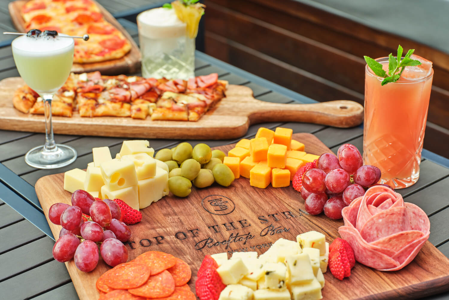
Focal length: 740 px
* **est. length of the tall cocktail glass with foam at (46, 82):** 0.16 meters.
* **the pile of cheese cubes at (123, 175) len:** 0.11 meters.
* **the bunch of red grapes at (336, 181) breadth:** 0.08 meters.
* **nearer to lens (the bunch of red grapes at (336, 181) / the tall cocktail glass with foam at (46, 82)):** The bunch of red grapes.
